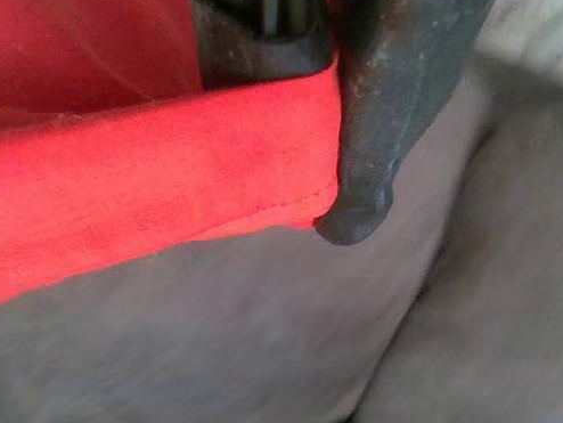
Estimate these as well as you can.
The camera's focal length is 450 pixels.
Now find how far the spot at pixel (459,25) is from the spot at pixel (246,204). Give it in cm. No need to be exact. 4
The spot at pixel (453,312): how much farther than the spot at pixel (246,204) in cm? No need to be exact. 41
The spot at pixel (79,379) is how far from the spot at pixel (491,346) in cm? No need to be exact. 43
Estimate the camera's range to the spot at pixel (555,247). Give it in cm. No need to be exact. 38
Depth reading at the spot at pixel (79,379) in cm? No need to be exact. 46
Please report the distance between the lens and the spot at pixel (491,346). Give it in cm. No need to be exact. 45
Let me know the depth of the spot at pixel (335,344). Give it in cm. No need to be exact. 52
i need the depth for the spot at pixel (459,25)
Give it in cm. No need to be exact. 7
